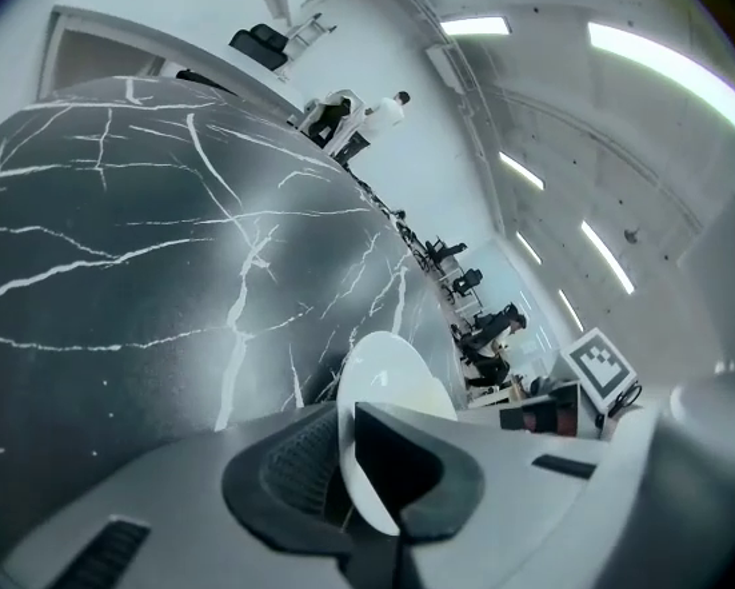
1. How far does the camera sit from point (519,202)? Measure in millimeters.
4923 millimeters
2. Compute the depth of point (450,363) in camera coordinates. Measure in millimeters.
376 millimeters
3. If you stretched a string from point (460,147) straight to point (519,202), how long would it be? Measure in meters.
2.484 meters
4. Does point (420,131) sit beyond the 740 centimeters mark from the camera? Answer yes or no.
no
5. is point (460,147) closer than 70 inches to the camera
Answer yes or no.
no
